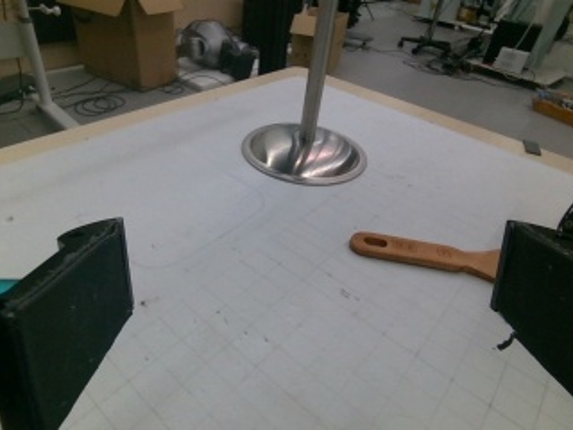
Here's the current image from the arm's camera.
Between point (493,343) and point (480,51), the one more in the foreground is point (493,343).
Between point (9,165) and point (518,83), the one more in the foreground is point (9,165).
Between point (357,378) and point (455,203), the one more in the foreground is point (357,378).
